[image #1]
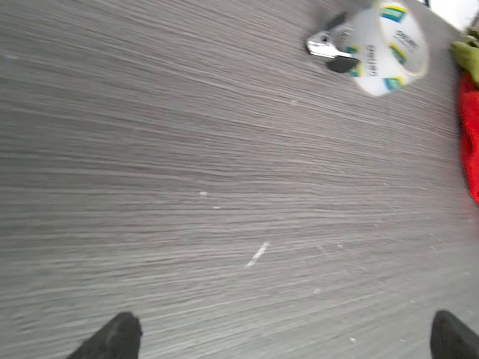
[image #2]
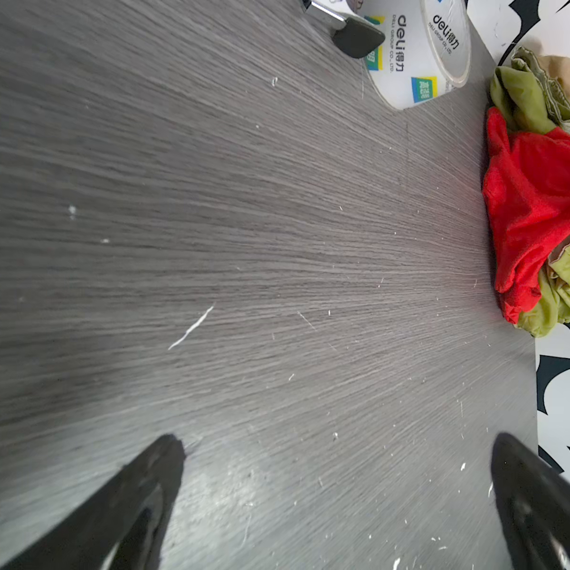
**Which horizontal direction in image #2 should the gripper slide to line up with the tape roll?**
right

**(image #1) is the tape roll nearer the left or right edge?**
right

